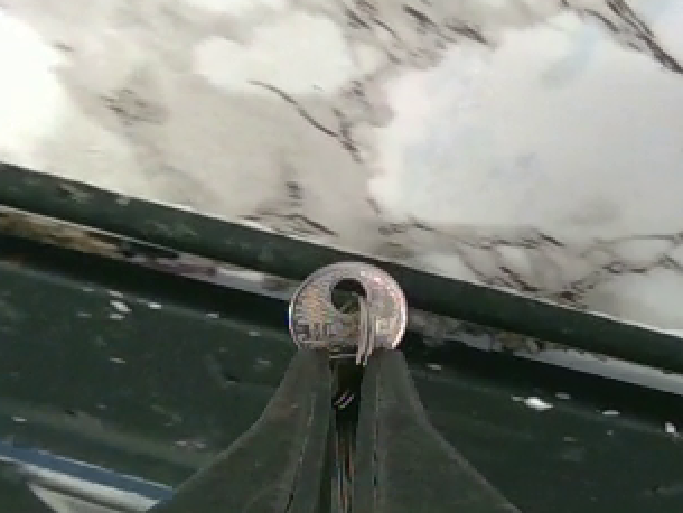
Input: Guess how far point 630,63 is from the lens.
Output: 5.1 in.
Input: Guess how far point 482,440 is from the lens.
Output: 7.2 in.
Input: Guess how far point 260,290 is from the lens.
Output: 7.2 in.
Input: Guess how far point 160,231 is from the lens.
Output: 7.2 in.
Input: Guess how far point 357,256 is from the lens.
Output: 6.4 in.
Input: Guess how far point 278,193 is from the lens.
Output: 6.3 in.
